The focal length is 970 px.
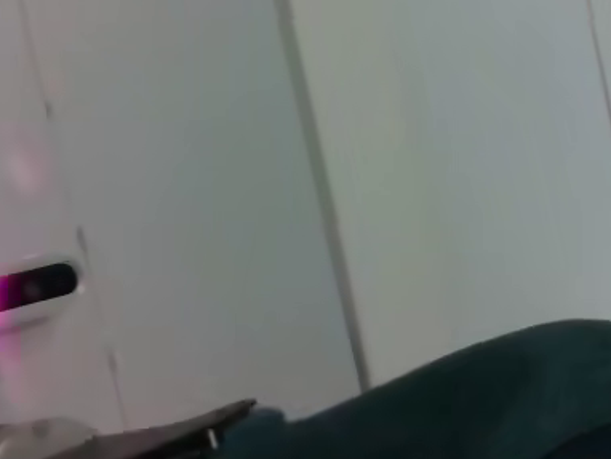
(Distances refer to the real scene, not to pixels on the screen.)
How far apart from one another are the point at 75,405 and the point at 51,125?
0.393 m

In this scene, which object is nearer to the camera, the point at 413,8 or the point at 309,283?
the point at 413,8

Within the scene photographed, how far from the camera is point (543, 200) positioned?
78.8 centimetres

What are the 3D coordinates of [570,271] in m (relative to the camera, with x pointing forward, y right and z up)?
(0.775, 0.215, -0.034)

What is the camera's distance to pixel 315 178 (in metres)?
1.364

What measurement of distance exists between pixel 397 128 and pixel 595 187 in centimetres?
35.5

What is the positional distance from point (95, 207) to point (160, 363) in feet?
0.796

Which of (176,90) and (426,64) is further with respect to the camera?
(176,90)

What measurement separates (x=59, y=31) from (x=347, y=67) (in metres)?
0.408

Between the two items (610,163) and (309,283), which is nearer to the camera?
(610,163)

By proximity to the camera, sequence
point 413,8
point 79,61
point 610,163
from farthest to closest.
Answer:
point 79,61 > point 413,8 > point 610,163

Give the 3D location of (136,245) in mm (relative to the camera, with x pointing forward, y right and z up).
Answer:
(1366, -231, -22)

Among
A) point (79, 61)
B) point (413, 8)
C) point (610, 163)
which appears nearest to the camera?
point (610, 163)

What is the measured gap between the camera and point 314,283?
1.412m

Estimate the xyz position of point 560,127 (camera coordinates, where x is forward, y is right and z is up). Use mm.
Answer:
(736, 198, 79)

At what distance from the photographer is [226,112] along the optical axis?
1.342 metres

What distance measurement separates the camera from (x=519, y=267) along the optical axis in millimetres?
858

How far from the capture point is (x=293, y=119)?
1.354m

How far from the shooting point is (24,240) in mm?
1346

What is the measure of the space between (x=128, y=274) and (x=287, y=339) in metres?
0.244

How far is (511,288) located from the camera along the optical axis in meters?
0.882

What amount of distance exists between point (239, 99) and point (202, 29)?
0.346 feet

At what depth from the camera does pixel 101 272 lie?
1367 mm
